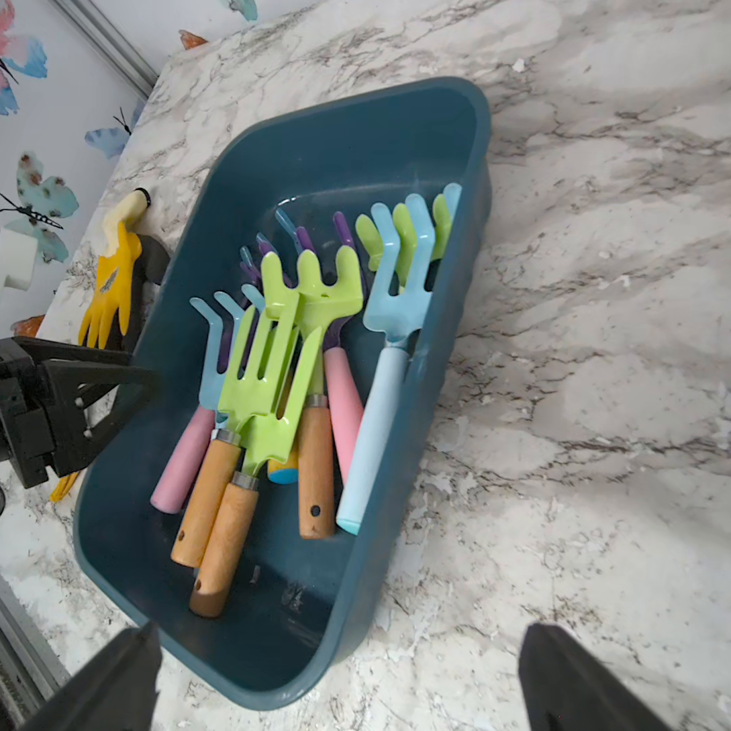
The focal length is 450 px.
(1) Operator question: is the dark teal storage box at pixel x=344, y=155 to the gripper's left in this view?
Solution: no
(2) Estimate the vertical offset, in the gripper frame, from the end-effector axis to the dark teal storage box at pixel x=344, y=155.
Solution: Move the gripper 90 mm up.
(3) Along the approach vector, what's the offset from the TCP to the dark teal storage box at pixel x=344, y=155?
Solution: 334 mm ahead.
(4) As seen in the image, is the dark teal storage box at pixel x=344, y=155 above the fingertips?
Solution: Yes.
